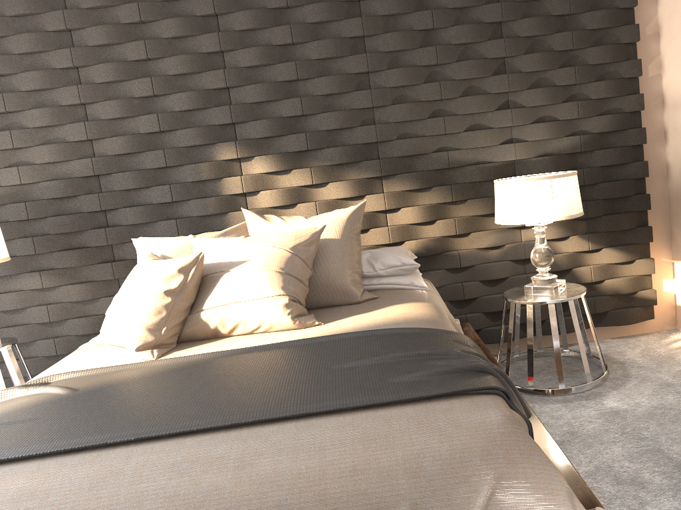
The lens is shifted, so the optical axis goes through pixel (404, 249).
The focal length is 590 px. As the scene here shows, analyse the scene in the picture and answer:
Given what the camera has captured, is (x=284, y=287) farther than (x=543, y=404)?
No

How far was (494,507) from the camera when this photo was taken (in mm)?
1370

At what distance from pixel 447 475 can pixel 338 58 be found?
102 inches

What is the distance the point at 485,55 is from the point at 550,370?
6.06 feet

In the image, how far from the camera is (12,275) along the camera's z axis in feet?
11.0

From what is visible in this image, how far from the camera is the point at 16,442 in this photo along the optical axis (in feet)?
5.21

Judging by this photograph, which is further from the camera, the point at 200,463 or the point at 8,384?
the point at 8,384

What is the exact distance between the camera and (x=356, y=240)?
2.90 meters

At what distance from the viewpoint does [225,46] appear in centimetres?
325

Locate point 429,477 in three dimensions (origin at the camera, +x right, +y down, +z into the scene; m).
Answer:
(0.06, 0.54, 1.39)

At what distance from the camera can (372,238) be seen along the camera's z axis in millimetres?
3465

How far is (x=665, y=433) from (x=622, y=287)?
130 cm

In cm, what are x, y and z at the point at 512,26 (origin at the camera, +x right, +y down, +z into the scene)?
(62, -129, 339)

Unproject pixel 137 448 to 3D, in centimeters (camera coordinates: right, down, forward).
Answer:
(-69, 52, 152)

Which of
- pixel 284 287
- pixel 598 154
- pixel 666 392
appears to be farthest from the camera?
pixel 598 154

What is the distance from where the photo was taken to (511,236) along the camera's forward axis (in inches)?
139

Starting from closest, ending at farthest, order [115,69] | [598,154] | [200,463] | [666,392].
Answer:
[200,463] < [666,392] < [115,69] < [598,154]

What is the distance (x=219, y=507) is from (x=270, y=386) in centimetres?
44

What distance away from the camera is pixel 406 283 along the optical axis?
3028 mm

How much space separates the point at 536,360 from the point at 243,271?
189 centimetres

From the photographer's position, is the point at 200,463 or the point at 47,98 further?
the point at 47,98

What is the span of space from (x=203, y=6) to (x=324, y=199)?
124 centimetres

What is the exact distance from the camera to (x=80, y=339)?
3416 millimetres
